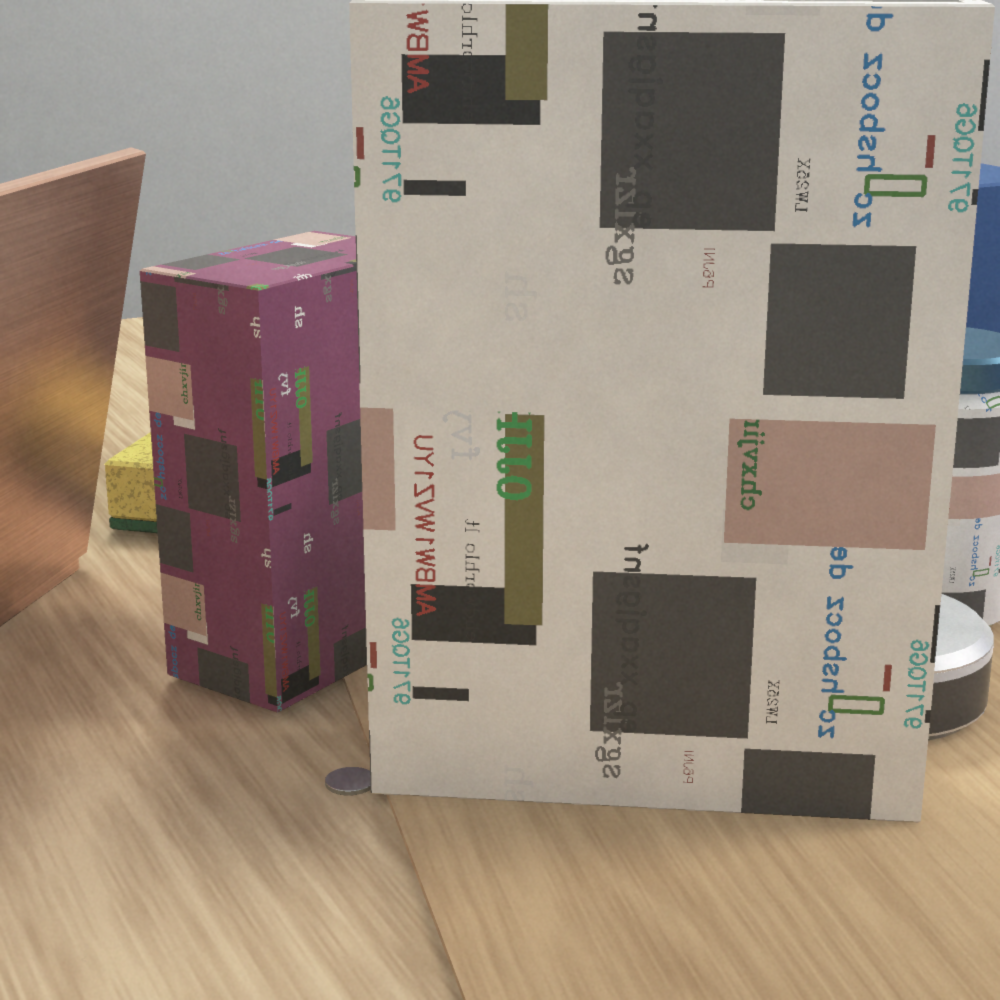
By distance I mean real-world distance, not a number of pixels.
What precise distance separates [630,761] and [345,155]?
2961mm

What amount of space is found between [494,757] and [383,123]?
0.22 metres

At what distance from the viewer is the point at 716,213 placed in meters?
0.53

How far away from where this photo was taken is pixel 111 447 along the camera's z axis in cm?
101.4

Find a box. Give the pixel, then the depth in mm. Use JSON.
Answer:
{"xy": [258, 465], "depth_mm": 643}

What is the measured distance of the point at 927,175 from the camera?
0.52 meters

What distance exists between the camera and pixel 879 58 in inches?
20.19

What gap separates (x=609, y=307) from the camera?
54.6 centimetres

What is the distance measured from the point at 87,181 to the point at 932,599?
38.1 centimetres

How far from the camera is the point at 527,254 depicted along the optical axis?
0.54 meters

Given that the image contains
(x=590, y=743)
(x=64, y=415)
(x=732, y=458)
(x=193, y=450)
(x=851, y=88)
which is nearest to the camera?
(x=851, y=88)

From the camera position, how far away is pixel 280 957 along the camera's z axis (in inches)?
20.57

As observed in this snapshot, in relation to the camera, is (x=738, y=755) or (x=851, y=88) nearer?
(x=851, y=88)

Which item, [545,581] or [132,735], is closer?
[545,581]

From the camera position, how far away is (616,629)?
0.58m

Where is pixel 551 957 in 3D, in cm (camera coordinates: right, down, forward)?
(1.6, 13.8, 51.8)

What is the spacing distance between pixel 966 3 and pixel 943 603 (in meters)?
0.27

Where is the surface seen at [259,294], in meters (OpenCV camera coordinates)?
(-0.087, -0.074, 0.620)
